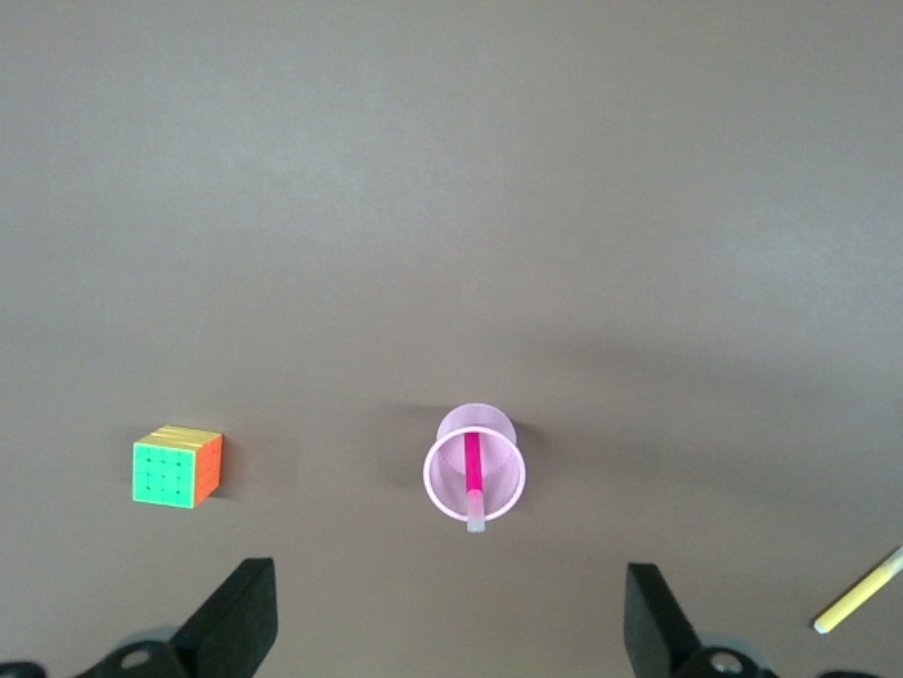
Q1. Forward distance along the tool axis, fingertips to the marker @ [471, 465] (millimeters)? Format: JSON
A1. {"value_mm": 387}

